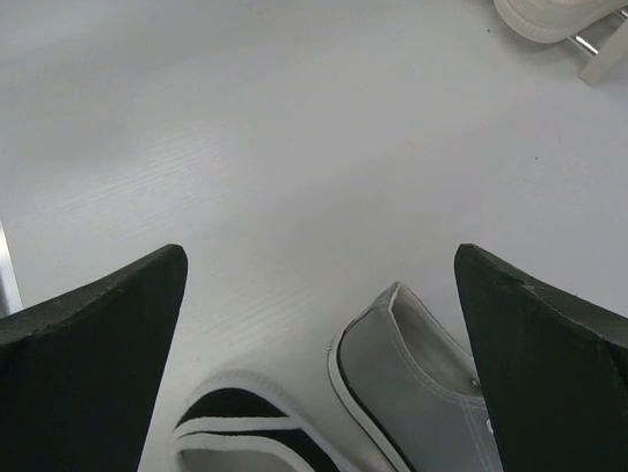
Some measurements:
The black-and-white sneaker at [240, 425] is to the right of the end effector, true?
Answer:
No
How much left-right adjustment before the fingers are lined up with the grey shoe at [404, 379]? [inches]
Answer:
1.8 in to the right
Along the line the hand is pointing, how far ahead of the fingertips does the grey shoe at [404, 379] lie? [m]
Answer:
0.006 m
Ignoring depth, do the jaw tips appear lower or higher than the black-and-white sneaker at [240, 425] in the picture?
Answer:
Higher
